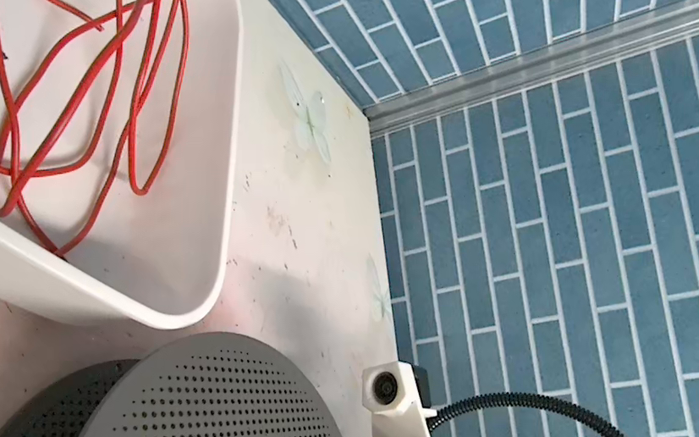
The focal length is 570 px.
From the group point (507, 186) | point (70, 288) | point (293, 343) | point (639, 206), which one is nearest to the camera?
point (70, 288)

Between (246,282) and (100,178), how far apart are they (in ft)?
0.486

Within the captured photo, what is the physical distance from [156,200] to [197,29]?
10.8cm

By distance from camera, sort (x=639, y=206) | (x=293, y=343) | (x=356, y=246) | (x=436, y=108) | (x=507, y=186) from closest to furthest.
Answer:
(x=293, y=343), (x=356, y=246), (x=639, y=206), (x=507, y=186), (x=436, y=108)

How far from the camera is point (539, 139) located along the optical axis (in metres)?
0.817

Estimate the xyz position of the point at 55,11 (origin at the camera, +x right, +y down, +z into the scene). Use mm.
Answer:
(-153, -97, 316)

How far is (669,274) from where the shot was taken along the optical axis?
71.1 centimetres

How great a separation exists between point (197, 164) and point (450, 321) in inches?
21.77

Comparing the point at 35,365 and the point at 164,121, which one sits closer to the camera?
the point at 35,365

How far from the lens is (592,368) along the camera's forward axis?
717mm

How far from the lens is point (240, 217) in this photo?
0.452 m

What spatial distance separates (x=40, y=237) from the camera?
26.9cm

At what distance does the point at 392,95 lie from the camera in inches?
34.41

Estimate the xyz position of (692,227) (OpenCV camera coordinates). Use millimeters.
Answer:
(426, 16, 714)

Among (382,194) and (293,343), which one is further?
(382,194)

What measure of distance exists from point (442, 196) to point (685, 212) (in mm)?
313

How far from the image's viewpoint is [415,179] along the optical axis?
87.5 centimetres

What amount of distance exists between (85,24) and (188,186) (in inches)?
3.57

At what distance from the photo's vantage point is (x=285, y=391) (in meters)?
0.296

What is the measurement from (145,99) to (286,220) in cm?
19.8

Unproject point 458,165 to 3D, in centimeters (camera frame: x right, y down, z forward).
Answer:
(15.8, -6.4, 85.3)

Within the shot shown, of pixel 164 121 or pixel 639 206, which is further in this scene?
pixel 639 206

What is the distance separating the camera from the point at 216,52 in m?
0.366
